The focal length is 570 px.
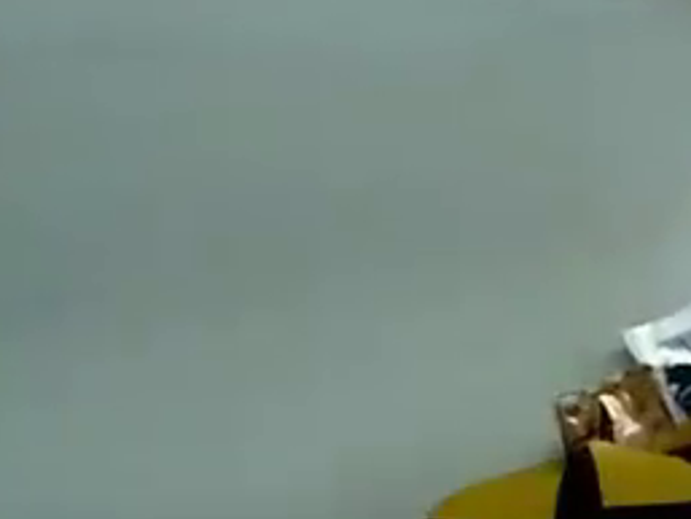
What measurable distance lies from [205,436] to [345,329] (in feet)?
0.167

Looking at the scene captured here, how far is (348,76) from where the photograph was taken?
0.257 meters

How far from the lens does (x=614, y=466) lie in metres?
0.089

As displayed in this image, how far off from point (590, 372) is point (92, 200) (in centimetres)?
16.5

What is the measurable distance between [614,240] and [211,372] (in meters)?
0.158

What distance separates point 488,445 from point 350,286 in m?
0.061

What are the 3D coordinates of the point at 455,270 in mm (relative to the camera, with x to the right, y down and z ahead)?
(35, 3, 181)

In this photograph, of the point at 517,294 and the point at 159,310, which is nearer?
the point at 159,310

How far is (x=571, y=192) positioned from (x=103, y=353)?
189 mm

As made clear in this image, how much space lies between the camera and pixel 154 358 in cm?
14.2

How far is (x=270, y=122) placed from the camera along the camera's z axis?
220mm

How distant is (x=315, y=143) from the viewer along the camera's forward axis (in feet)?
0.709

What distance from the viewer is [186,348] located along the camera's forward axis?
0.146m

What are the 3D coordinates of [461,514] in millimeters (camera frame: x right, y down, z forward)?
(16, 41, 85)

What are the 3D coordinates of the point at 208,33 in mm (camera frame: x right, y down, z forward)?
(-74, -105, 262)

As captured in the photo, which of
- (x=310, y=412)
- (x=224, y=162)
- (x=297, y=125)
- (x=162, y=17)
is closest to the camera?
(x=310, y=412)

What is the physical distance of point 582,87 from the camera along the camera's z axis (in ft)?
0.998

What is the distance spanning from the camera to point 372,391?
146 millimetres

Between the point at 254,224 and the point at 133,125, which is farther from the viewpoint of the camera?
the point at 133,125

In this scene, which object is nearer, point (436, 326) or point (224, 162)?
point (436, 326)

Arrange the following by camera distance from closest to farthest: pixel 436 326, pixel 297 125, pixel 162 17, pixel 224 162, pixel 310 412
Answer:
pixel 310 412 < pixel 436 326 < pixel 224 162 < pixel 297 125 < pixel 162 17

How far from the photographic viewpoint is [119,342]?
0.142 metres

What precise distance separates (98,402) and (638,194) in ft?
0.759
